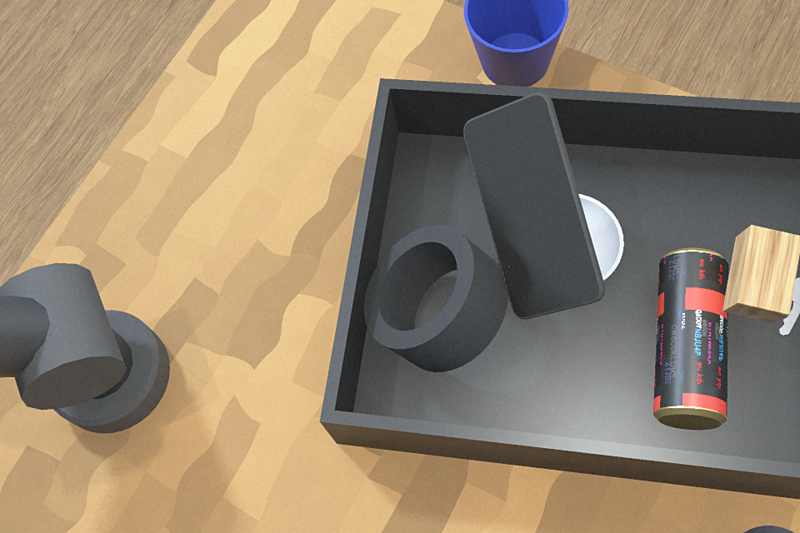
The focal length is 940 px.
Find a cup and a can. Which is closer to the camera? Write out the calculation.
Cup: at (515, 33), depth ≈ 89.0 cm
Can: at (692, 341), depth ≈ 70.2 cm
Comparison: 70.2 < 89.0
Answer: can
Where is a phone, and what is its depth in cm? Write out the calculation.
Pixel: (533, 207)
Edge pixels: (503, 106), (562, 310)
Size in pixels = sqrt((562 - 503)^2 + (310 - 106)^2) = 212 px
True size ≈ 16.0 cm
Distance from the camera = focal length * true size / size in pixels = 940 * 16.0 / 212 = 70.9 cm
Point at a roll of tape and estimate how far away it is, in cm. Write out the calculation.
Pixel: (462, 311)
Edge pixels: (397, 354), (476, 244)
Size in pixels = sqrt((476 - 397)^2 + (354 - 244)^2) = 135 px
True size ≈ 10.2 cm
Distance from the camera = focal length * true size / size in pixels = 940 * 10.2 / 135 = 71.0 cm
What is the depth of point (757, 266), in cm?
68.6
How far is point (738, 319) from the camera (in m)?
0.759
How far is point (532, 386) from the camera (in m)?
0.756
